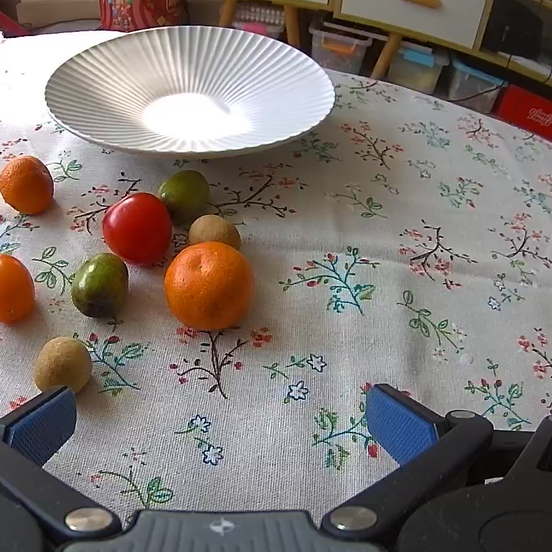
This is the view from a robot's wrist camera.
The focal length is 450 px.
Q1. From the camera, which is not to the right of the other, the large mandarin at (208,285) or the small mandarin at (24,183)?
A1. the small mandarin

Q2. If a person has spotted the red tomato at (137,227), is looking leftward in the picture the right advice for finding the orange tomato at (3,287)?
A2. yes

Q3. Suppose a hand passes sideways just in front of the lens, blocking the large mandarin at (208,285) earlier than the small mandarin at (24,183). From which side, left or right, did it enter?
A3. right

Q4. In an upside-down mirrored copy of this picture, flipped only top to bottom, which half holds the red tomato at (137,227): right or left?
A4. left

